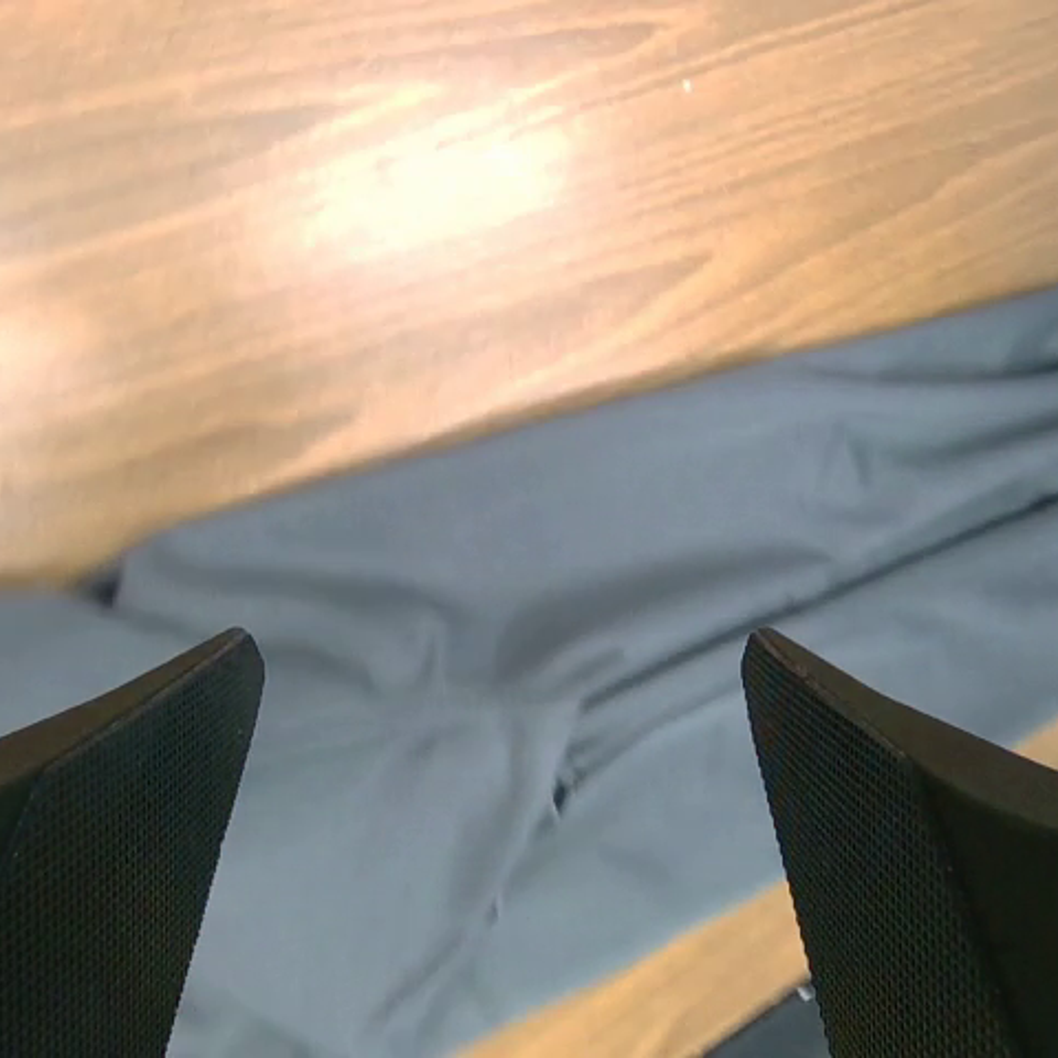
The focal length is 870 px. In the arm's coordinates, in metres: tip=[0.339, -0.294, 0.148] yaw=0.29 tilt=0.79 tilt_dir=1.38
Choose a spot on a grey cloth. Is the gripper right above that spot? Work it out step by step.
Grey cloth: pixel (505, 792)
Spot straight below the gripper: (336, 531)
Gap right in the picture ~ 0.056 m
Gap up in the picture ~ -0.099 m
Picture right, in the arm's axes = (cos(yaw), sin(yaw)) = (cos(0.29), sin(0.29)) = (0.958, 0.286)
Picture up, in the arm's axes = (-sin(yaw), cos(yaw)) = (-0.286, 0.958)
Move = gap right * picture right + gap up * picture up = 0.056 * (0.958, 0.286) + (-0.099) * (-0.286, 0.958) = (0.082, -0.079) m
Goal = tip + move = (0.339, -0.294) + (0.082, -0.079) = (0.421, -0.373) m
Distance to move = sqrt(0.082**2 + (-0.079)**2) = 0.114 m
Lined up (within 0.02 m)? 0.114 >= 0.02, so no
